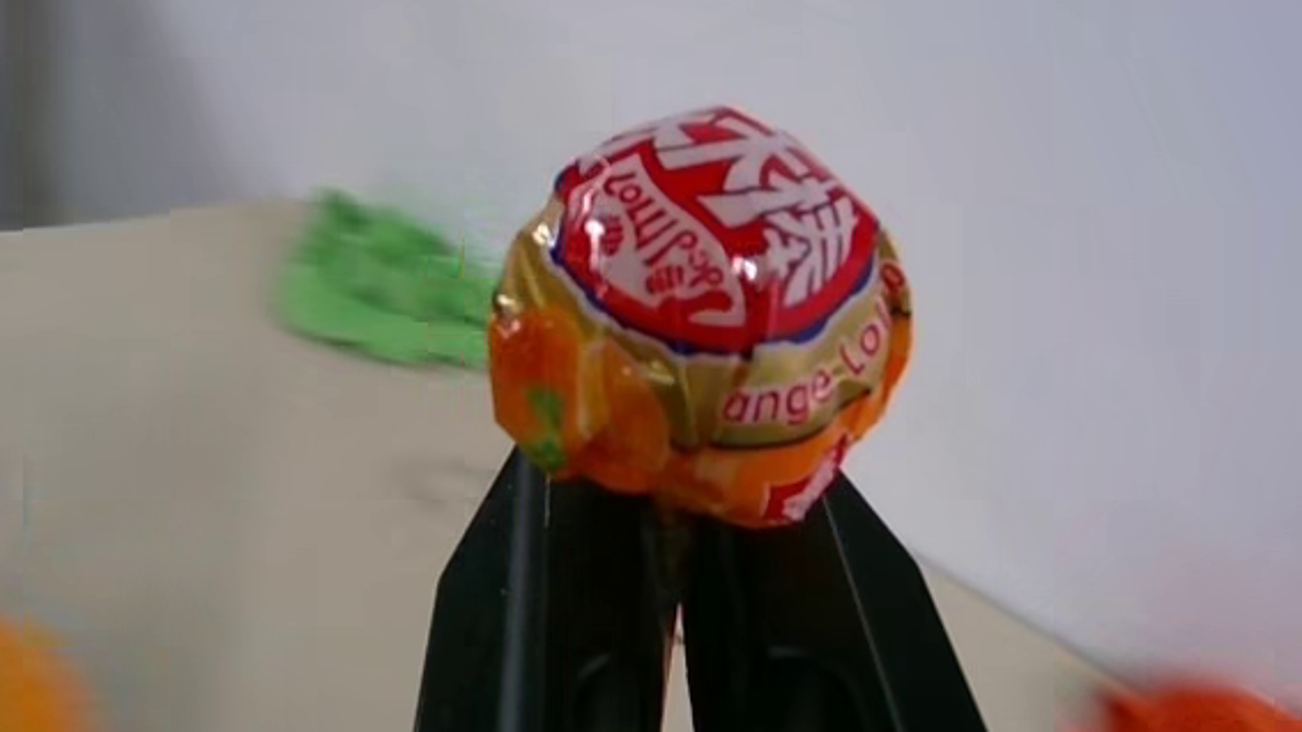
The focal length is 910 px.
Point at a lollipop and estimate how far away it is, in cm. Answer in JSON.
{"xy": [700, 328], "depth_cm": 6.1}
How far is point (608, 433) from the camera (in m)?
0.064
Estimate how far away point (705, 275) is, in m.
0.062
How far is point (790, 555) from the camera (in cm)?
6.5
